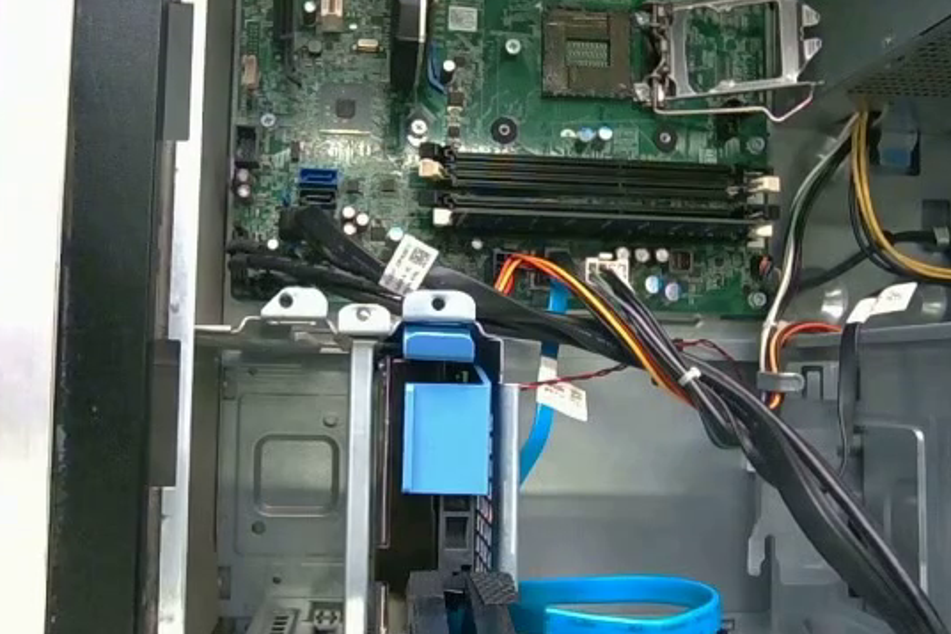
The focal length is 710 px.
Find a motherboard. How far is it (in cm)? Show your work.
Location: (453, 59)
Edge pixels: (236, 107), (751, 107)
Apparent size = 751 − 236 = 515 px
Real size ≈ 22.7 cm
Distance = focal length × real size ÷ apparent size = 710 × 22.7 ÷ 515 = 31.3 cm
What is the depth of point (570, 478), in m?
0.33
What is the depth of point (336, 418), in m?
0.32
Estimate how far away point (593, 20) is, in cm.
32.2
